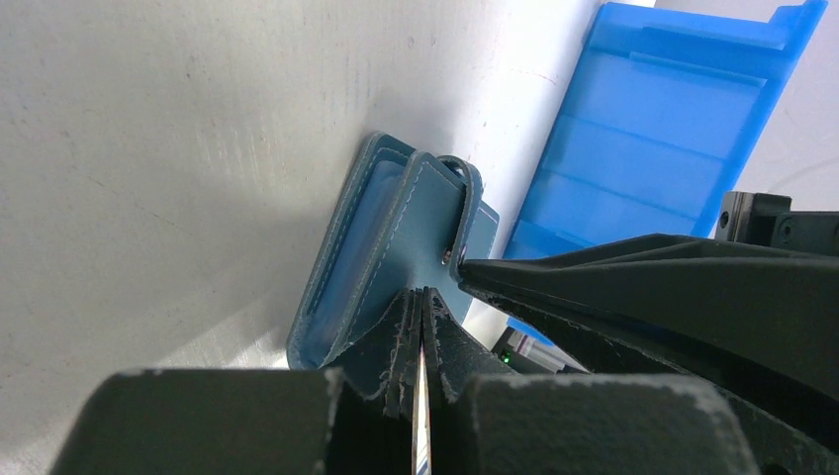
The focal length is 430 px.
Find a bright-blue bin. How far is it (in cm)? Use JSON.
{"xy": [680, 78], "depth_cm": 25.6}
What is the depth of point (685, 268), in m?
0.100
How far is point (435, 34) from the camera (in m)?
0.131
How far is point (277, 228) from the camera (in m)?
0.105
